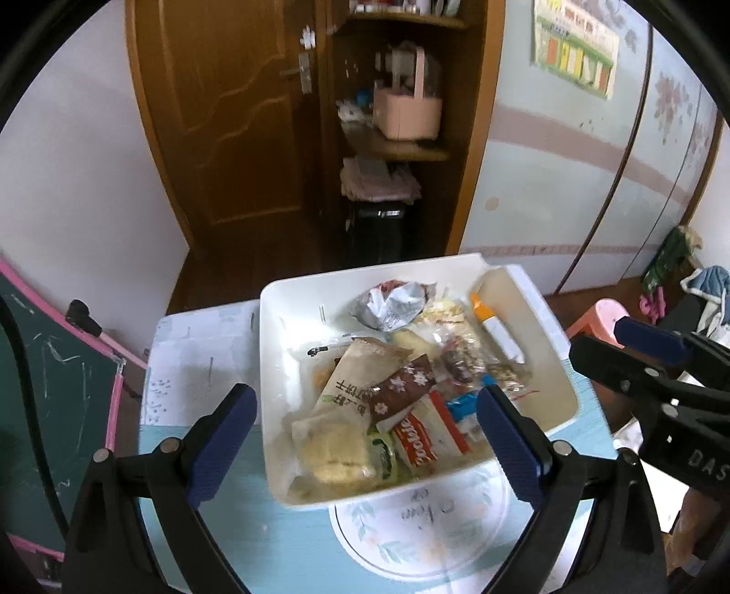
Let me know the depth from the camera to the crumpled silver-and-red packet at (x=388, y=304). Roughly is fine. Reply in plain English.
Maybe 31 centimeters.
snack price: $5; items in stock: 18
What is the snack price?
$5
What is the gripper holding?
nothing
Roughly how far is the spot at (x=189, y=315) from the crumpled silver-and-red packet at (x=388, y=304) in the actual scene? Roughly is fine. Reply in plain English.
Just about 32 centimeters.
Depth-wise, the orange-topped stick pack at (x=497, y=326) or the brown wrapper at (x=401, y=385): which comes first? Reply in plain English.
Going with the brown wrapper.
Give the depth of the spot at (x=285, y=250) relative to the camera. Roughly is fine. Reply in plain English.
I'd estimate 146 centimeters.
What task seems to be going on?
picking snacks from a bin
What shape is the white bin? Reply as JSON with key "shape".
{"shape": "rectangular"}
